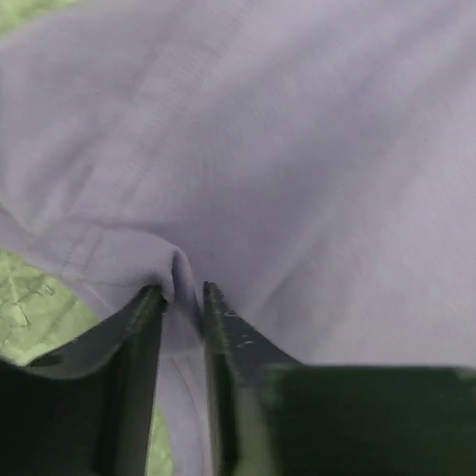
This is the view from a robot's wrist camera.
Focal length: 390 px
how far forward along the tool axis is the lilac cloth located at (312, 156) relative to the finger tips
51 millimeters ahead.
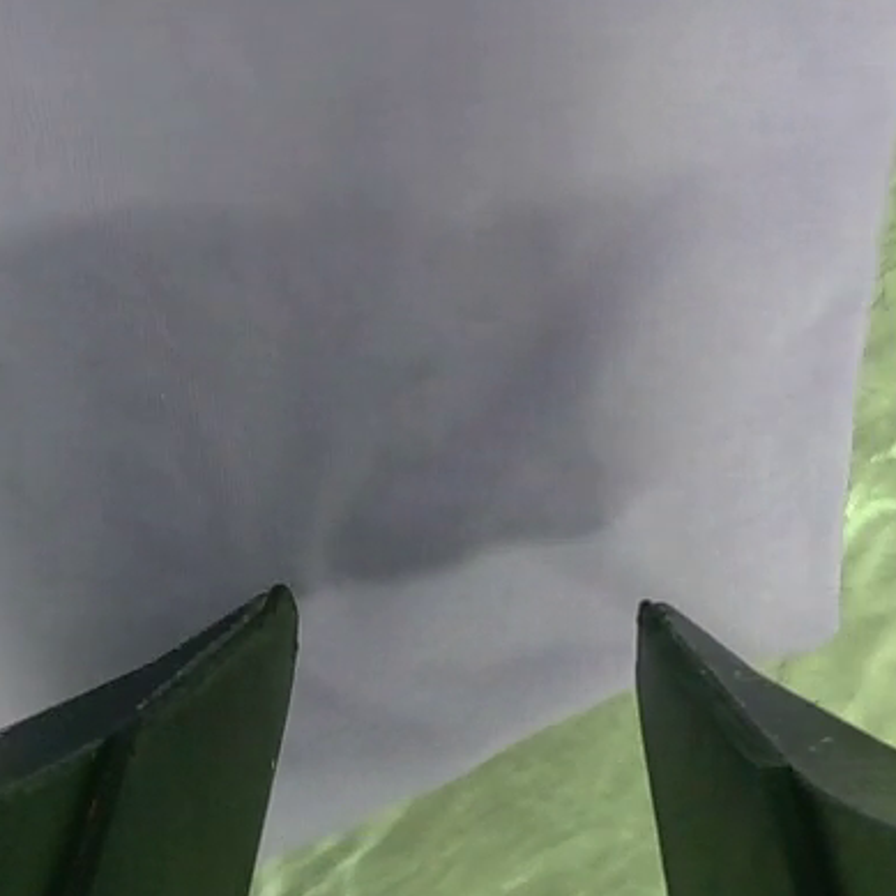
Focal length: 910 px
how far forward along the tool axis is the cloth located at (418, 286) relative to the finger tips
45 millimeters ahead.
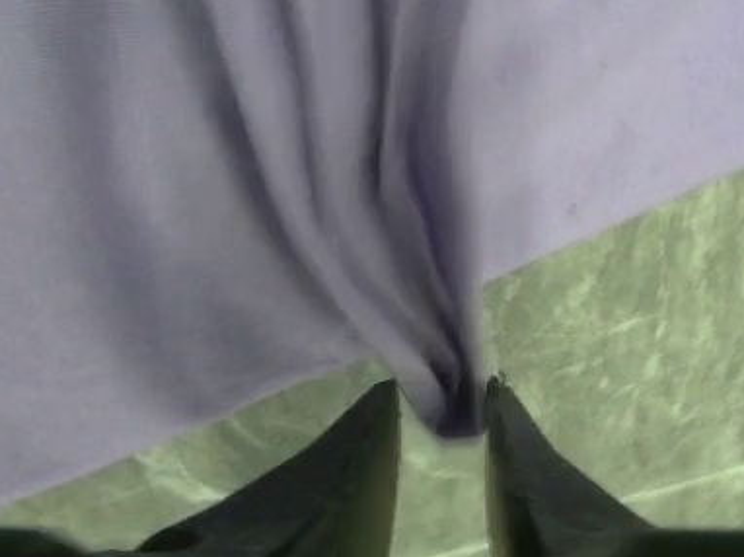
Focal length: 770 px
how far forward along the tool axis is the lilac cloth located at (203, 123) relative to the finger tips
34 millimeters ahead.
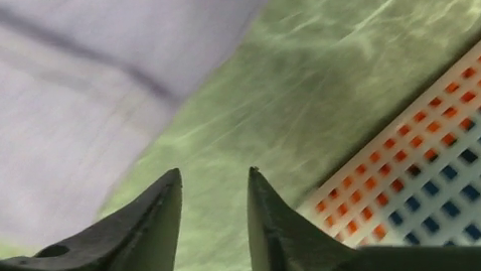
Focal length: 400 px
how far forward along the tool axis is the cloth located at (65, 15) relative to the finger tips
42 millimeters ahead.
